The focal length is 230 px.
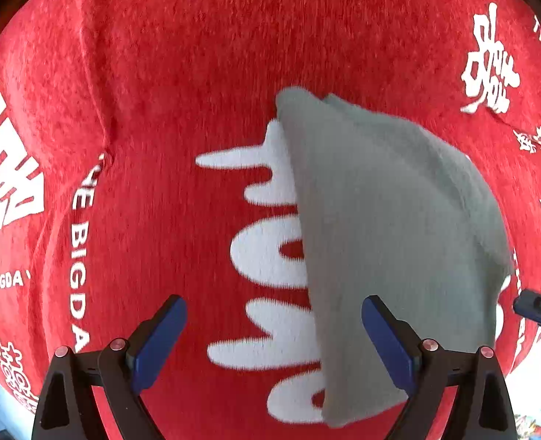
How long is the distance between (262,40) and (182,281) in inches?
9.03

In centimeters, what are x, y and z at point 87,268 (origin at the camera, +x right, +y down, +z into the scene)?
(-20.9, 5.2, 19.1)

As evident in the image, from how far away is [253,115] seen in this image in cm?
23.5

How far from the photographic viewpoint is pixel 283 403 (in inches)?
5.84

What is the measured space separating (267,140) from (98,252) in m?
0.226

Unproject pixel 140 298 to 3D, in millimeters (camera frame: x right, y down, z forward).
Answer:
(-126, 73, 182)

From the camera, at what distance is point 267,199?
21.1 cm

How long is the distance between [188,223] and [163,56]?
0.163 meters

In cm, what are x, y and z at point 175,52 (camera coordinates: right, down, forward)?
(-8.5, -15.1, 14.9)

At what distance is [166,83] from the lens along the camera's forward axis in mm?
176

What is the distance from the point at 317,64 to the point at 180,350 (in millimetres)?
300

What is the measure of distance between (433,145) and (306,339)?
0.750ft

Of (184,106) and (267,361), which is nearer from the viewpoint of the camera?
(267,361)

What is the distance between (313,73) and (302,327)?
9.50 inches

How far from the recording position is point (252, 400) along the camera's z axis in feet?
0.493

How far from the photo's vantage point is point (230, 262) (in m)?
0.192

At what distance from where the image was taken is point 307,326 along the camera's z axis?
171 millimetres

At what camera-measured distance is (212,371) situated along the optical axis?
160 millimetres

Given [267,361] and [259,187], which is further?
[259,187]

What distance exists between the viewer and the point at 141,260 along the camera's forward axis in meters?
0.195
